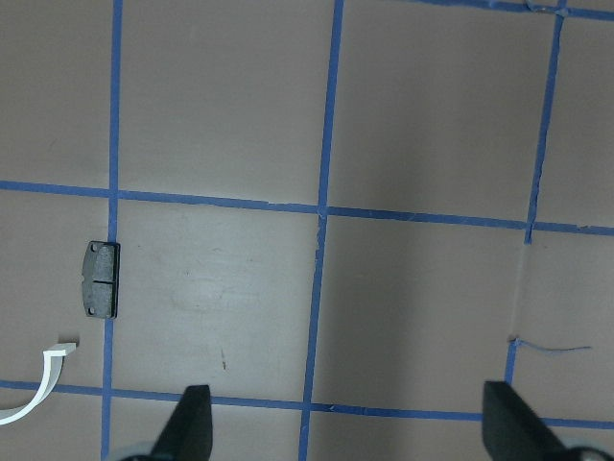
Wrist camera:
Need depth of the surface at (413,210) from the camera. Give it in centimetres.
51.8 centimetres
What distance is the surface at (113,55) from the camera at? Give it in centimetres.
49.4 centimetres
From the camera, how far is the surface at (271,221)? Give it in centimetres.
51.8 centimetres
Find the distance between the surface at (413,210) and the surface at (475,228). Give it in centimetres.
7.5 centimetres
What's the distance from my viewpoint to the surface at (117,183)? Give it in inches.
20.1 inches
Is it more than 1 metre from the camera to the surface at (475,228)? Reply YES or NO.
NO
